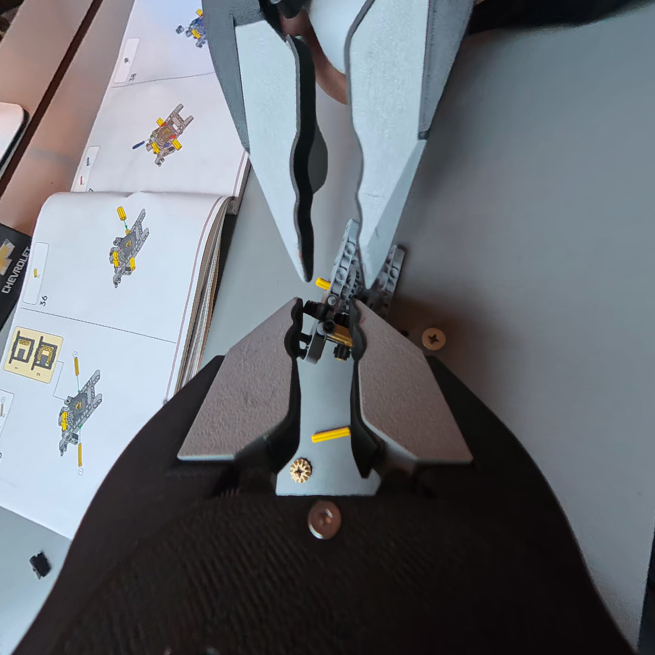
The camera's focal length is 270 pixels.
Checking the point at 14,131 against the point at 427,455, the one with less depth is the point at 427,455.
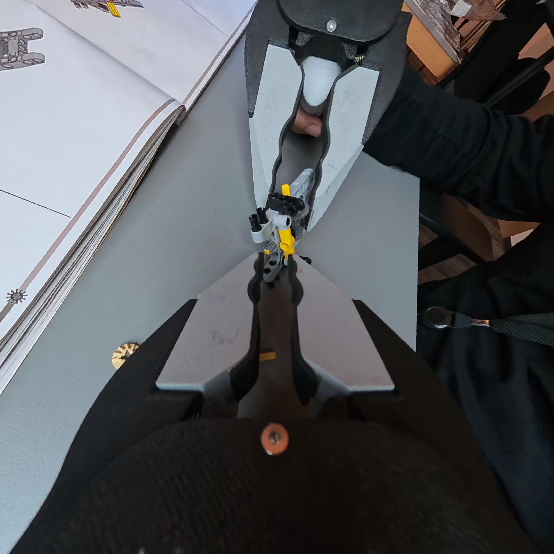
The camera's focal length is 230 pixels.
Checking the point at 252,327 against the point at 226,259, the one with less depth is the point at 252,327.
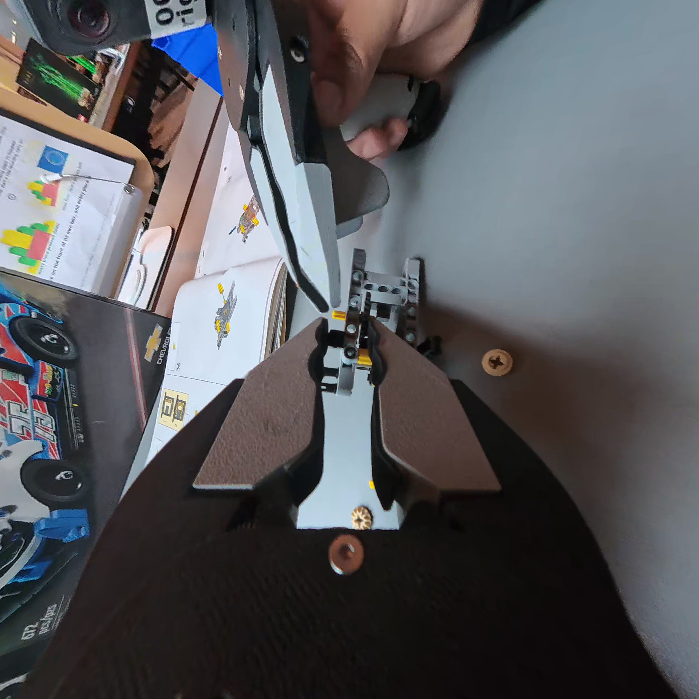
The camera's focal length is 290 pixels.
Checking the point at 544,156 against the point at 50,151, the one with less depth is the point at 544,156.
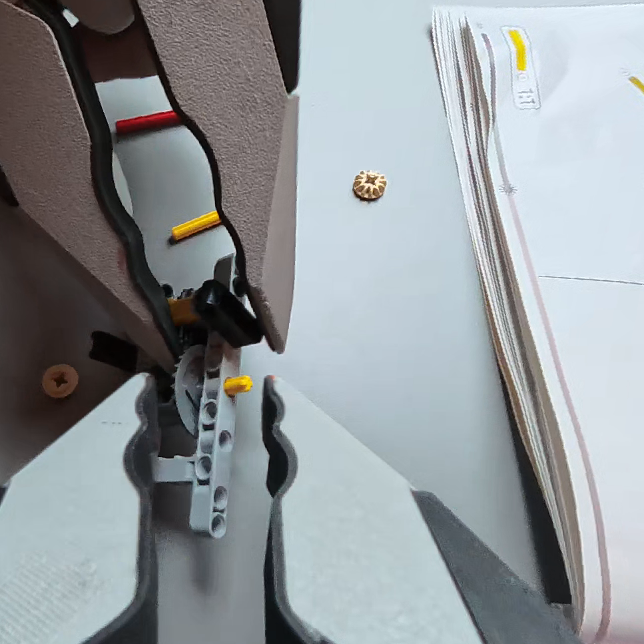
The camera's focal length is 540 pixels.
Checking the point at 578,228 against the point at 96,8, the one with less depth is the point at 96,8.
